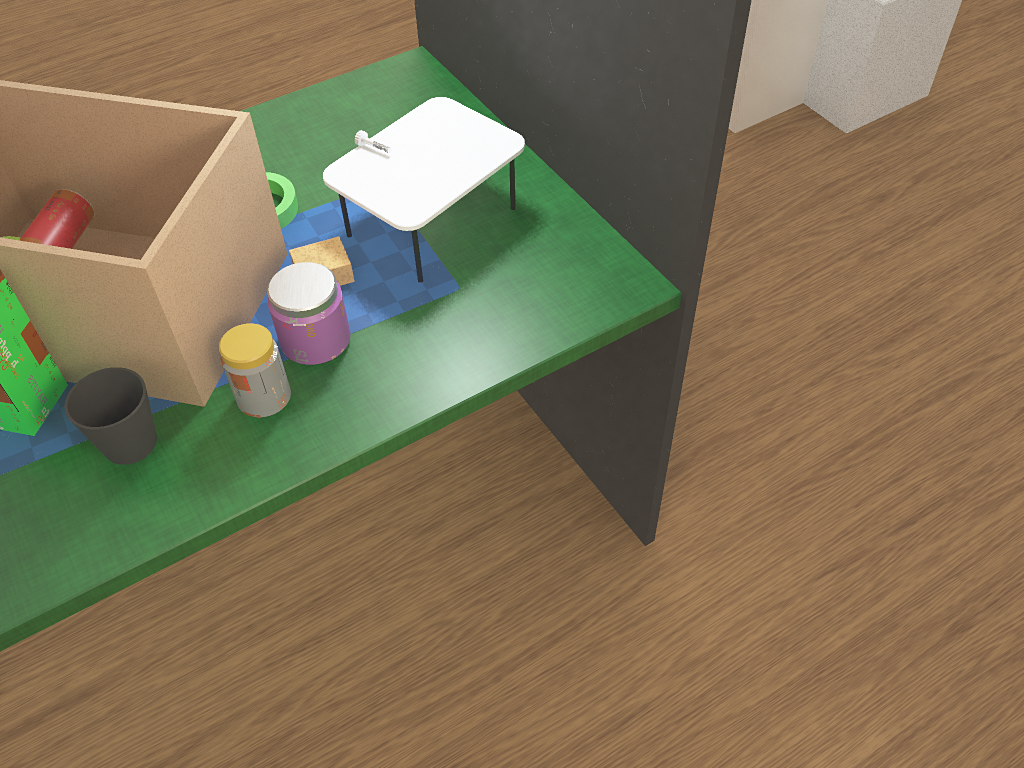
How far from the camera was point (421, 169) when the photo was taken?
123.0 centimetres

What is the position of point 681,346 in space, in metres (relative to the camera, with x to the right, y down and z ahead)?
(0.225, -0.050, 1.306)

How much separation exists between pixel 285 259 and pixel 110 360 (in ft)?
0.902

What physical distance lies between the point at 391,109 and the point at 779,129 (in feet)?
4.224

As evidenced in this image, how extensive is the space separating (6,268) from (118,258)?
14.0 cm

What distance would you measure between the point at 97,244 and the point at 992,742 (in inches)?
58.14

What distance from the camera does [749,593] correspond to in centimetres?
164.6

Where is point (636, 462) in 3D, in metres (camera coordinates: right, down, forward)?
(0.200, 0.126, 1.584)

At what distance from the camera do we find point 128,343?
3.518 feet

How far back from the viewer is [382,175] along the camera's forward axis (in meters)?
1.224

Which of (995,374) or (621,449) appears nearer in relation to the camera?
(621,449)

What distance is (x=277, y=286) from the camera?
3.680ft

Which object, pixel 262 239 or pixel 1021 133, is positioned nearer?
pixel 262 239

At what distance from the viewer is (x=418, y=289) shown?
1.248 m

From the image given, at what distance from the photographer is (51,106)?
1.175 meters

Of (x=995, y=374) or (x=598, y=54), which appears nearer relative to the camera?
(x=598, y=54)

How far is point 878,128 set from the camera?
95.84 inches
